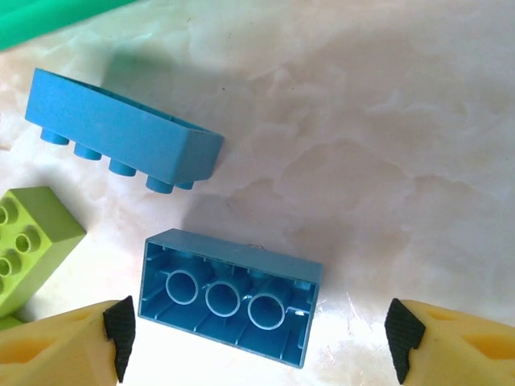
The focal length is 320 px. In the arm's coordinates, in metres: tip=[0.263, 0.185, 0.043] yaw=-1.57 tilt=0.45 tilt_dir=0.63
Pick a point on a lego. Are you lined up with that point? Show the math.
Lego: pixel (245, 297)
Spot straight below the gripper: (269, 299)
Error right in the image: about -0.010 m
Error up in the image: about -0.003 m
Image right, in the arm's axes = (cos(yaw), sin(yaw)) = (cos(-1.57), sin(-1.57)) = (0.001, -1.000)
Image up, in the arm's axes = (-sin(yaw), cos(yaw)) = (1.000, 0.001)
Move = error right * image right + error up * image up = -0.010 * (0.001, -1.000) + (-0.003) * (1.000, 0.001) = (-0.003, 0.010) m
Goal = tip + move = (0.263, 0.185) + (-0.003, 0.010) = (0.260, 0.195) m
Distance to move = sqrt((-0.003)^2 + 0.010^2) = 0.010 m
Lined up (within 0.02 m)? 0.010 < 0.02, so yes
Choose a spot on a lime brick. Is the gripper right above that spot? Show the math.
Lime brick: pixel (40, 232)
Spot straight below the gripper: (269, 299)
Error right in the image: about -0.101 m
Error up in the image: about 0.016 m
Image right, in the arm's axes = (cos(yaw), sin(yaw)) = (cos(-1.57), sin(-1.57)) = (0.001, -1.000)
Image up, in the arm's axes = (-sin(yaw), cos(yaw)) = (1.000, 0.001)
Move = error right * image right + error up * image up = -0.101 * (0.001, -1.000) + 0.016 * (1.000, 0.001) = (0.016, 0.101) m
Goal = tip + move = (0.263, 0.185) + (0.016, 0.101) = (0.279, 0.286) m
Distance to move = sqrt(0.016^2 + 0.101^2) = 0.102 m
Lined up (within 0.02 m)? 0.102 >= 0.02, so no
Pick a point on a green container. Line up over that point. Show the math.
Green container: pixel (26, 19)
Spot straight below the gripper: (269, 299)
Error right in the image: about -0.084 m
Error up in the image: about 0.095 m
Image right, in the arm's axes = (cos(yaw), sin(yaw)) = (cos(-1.57), sin(-1.57)) = (0.001, -1.000)
Image up, in the arm's axes = (-sin(yaw), cos(yaw)) = (1.000, 0.001)
Move = error right * image right + error up * image up = -0.084 * (0.001, -1.000) + 0.095 * (1.000, 0.001) = (0.095, 0.084) m
Goal = tip + move = (0.263, 0.185) + (0.095, 0.084) = (0.358, 0.269) m
Distance to move = sqrt(0.095^2 + 0.084^2) = 0.127 m
Lined up before the move (within 0.02 m)? 0.127 >= 0.02, so no
